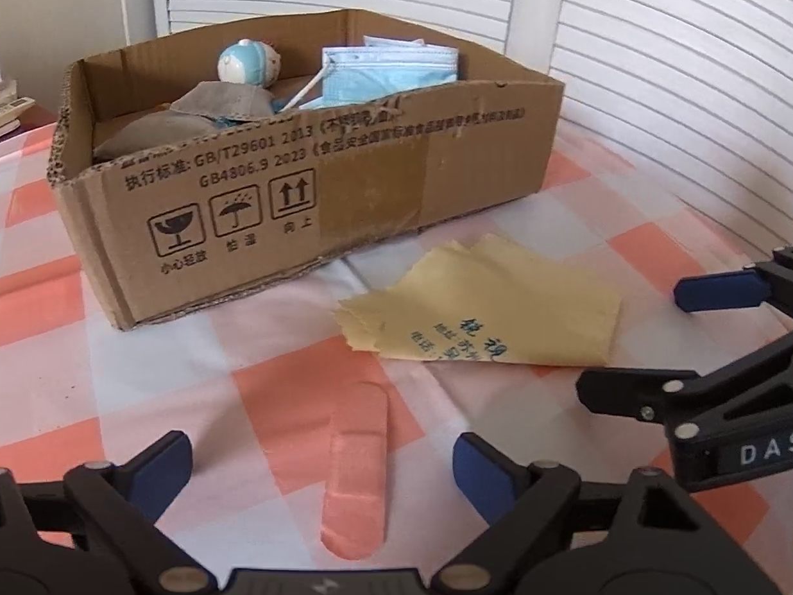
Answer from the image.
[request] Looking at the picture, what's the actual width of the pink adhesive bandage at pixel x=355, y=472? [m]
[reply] 0.020 meters.
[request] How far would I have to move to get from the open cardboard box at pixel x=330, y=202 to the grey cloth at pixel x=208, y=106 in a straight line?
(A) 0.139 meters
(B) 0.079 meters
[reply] (A)
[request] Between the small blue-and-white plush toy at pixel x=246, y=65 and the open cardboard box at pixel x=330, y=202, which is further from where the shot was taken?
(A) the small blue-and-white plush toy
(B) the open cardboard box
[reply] (A)
